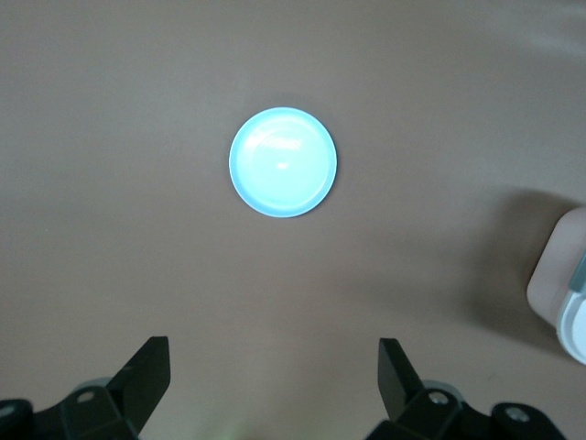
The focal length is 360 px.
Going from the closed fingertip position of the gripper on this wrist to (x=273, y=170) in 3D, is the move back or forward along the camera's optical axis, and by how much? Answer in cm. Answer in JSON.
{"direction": "forward", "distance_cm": 45.6}

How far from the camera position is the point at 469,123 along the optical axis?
1.926 feet

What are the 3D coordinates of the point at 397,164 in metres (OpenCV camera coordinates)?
(0.174, -0.102, 0.607)

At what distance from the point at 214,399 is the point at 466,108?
2.316 feet

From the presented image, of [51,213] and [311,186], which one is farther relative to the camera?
[51,213]

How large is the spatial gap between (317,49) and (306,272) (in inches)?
15.16

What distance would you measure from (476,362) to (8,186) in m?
0.941

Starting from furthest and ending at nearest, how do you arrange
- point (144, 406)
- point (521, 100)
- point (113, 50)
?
point (113, 50), point (521, 100), point (144, 406)

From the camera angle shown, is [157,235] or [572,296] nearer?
[572,296]

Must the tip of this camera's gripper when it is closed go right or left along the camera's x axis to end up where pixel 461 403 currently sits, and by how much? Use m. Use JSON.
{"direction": "right", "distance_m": 0.059}

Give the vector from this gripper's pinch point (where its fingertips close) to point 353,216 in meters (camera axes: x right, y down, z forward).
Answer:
(0.112, -0.075, 0.461)

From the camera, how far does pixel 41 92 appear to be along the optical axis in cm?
64.9

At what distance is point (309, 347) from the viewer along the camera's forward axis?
66.5cm

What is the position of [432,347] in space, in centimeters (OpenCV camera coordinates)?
(24.9, 22.5, 64.3)

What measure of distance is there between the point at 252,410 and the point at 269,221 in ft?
1.234

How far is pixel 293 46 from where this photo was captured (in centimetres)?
59.8

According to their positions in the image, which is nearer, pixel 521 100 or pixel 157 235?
pixel 521 100

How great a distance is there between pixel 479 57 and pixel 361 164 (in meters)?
0.254

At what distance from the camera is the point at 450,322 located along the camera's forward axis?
24.93 inches

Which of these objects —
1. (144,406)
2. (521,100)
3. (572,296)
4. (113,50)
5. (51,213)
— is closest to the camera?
(144,406)

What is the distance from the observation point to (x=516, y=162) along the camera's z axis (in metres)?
0.588

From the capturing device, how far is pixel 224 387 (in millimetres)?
693

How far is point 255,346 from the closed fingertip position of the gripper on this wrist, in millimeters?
543

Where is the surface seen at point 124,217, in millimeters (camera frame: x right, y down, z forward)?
(-324, -12, 666)

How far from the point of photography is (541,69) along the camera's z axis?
56.6 cm

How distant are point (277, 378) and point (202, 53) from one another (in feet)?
1.998

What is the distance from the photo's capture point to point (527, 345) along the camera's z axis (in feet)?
2.052
